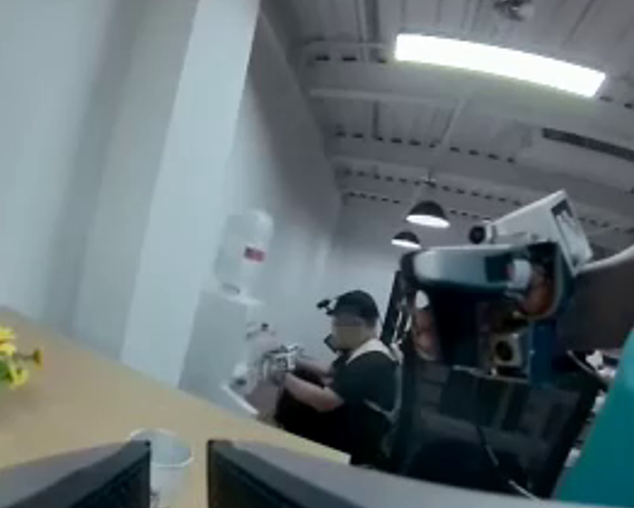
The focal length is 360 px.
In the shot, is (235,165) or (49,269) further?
(235,165)

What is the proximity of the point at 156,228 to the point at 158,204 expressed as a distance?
0.284ft

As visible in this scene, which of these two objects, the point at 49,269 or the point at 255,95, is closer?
the point at 49,269

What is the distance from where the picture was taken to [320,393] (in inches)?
61.78

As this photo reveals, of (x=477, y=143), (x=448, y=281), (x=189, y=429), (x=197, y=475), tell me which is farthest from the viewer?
(x=477, y=143)

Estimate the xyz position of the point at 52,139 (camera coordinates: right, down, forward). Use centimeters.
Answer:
(-77.6, -37.5, 88.7)

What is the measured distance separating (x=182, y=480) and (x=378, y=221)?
18.965 ft

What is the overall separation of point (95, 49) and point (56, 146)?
1.249 feet

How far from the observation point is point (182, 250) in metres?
1.402

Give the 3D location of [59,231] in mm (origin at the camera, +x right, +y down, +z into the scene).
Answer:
(-827, -87, 988)

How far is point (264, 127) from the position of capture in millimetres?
2838

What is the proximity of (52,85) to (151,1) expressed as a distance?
2.070 feet

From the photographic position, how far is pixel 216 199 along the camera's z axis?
1626 millimetres

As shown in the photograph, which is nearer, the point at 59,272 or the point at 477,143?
the point at 59,272

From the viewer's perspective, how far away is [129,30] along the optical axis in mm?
1129

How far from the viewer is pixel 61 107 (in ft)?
2.954

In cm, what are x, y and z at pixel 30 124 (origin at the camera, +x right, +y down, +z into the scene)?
(-78.8, -40.0, 79.7)

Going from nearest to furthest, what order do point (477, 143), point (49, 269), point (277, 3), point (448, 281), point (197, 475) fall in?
1. point (448, 281)
2. point (197, 475)
3. point (49, 269)
4. point (277, 3)
5. point (477, 143)

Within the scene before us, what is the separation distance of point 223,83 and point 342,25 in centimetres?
194.2

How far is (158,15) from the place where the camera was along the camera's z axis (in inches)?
46.71

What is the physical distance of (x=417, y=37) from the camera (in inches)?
79.89

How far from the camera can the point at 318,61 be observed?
3.496 m

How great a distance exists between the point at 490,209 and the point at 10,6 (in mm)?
6486
